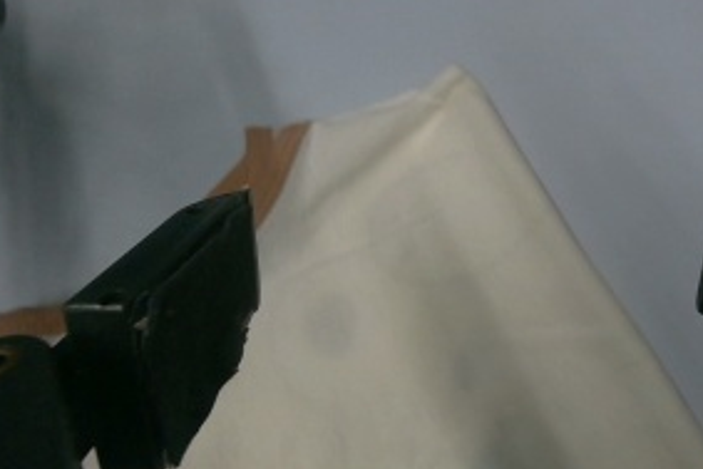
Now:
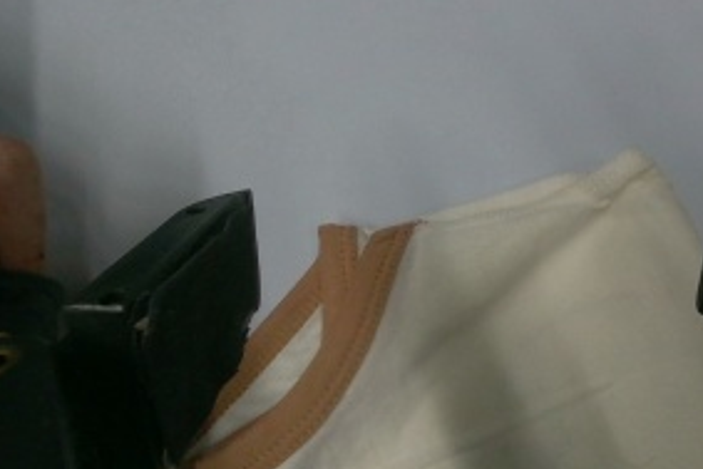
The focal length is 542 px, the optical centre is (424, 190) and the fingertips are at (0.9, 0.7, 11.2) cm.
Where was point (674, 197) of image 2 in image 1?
[484, 96]
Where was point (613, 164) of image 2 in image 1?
[443, 75]
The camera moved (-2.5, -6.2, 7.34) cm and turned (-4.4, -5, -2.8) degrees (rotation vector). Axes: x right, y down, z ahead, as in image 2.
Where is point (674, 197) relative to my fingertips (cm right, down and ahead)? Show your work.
In image 1: (484, 96)
Lens distortion: small
Without the rotation = (484, 96) rotated by (4.4, 5, 2.8) degrees = (540, 55)
Disparity in y = 55 - 197 = -142 px
Pixels from centre = 55 - 190 = -135 px
Depth = (focal length × move down - pixels from centre × move ahead) / disparity = (542 × (-6.2) - (-135) × 7.34) / (-142) = (-3360.4 - (-990.9)) / (-142) = -2369.5 / (-142) = 16.7 cm
Right of the camera = (x - centre x) × depth / focal length = (674 - 424) × 16.7 / 542 = 7.7 cm
Down from the camera = (y - centre y) × depth / focal length = (197 - 190) × 16.7 / 542 = 0.2 cm
From the fingertips = (right, down, depth) - fingertips = (7.7, 0.2, 16.7) - (0.9, 0.7, 11.2) = (6.8, -0.5, 5.5) cm
Between the fingers? no
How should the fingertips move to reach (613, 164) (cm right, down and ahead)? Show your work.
In image 1: (443, 75)
Lens distortion: small
Without the rotation = (443, 75) rotated by (4.4, 5, 2.8) degrees = (498, 32)
Disparity in y = 32 - 164 = -132 px
Pixels from centre = 32 - 190 = -158 px
Depth = (focal length × move down - pixels from centre × move ahead) / disparity = (542 × (-6.2) - (-158) × 7.34) / (-132) = (-3360.4 - (-1159.72)) / (-132) = -2200.68 / (-132) = 16.7 cm
Right of the camera = (x - centre x) × depth / focal length = (613 - 424) × 16.7 / 542 = 5.8 cm
Down from the camera = (y - centre y) × depth / focal length = (164 - 190) × 16.7 / 542 = -0.8 cm
From the fingertips = (right, down, depth) - fingertips = (5.8, -0.8, 16.7) - (0.9, 0.7, 11.2) = (4.9, -1.5, 5.5) cm
Between the fingers? no
